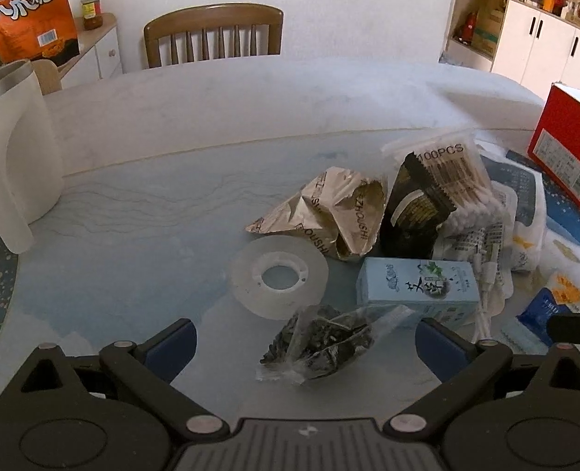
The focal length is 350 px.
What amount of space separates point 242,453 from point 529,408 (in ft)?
0.194

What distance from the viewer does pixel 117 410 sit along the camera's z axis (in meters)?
0.059

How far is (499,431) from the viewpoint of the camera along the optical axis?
1.94 inches

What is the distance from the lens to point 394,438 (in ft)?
0.181

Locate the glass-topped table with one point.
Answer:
[124, 226]

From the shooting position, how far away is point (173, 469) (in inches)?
1.83

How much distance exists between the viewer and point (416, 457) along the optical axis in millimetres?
48

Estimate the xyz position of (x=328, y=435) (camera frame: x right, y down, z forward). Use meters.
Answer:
(0.007, 0.037, 0.056)

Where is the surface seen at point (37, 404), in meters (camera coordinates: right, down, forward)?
(-0.057, 0.037, 0.055)

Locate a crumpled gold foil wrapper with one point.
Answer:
(334, 213)

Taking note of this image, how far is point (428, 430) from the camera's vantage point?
55mm

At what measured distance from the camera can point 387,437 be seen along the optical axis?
5.5 centimetres

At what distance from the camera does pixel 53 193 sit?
0.855 feet
